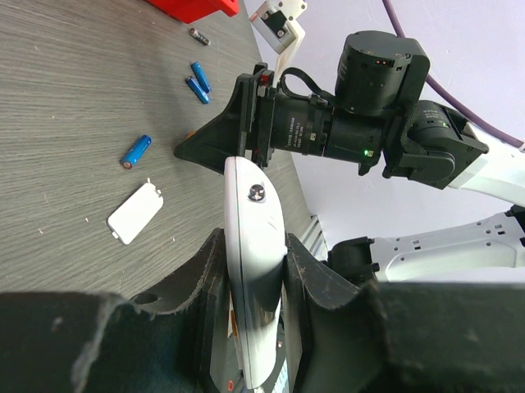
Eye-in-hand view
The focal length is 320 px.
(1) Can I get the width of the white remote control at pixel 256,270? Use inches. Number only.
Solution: 0.7
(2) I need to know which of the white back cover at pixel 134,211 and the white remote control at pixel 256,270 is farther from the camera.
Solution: white back cover
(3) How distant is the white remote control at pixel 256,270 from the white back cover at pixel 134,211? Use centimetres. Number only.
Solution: 20.0
